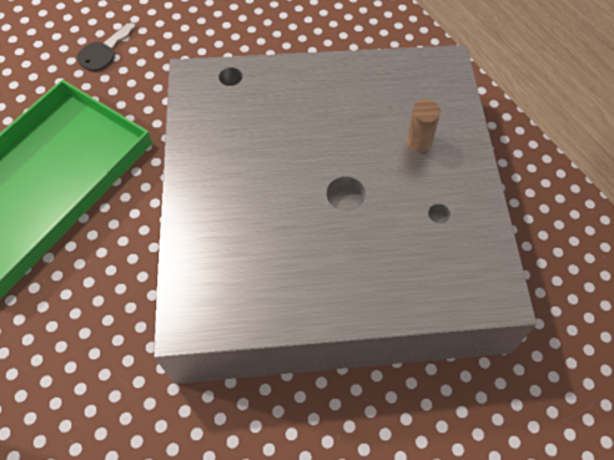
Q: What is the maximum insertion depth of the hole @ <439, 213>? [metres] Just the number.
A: 0.010
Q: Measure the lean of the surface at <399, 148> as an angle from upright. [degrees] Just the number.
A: 90
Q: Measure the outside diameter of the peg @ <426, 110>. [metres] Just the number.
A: 0.016
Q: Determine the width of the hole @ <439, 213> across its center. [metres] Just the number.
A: 0.013
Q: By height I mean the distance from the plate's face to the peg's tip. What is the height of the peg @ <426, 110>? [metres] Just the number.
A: 0.032
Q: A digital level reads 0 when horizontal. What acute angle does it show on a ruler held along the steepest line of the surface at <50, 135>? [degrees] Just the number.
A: 0
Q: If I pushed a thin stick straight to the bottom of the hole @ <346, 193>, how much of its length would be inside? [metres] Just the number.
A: 0.013
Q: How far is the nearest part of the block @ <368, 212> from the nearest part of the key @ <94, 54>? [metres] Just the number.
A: 0.074
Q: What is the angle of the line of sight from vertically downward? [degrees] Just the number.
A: 26
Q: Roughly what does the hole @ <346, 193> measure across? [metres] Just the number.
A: 0.023
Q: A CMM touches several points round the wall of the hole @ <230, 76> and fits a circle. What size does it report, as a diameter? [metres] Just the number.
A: 0.016
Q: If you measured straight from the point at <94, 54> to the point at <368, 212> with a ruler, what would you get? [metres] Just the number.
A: 0.265
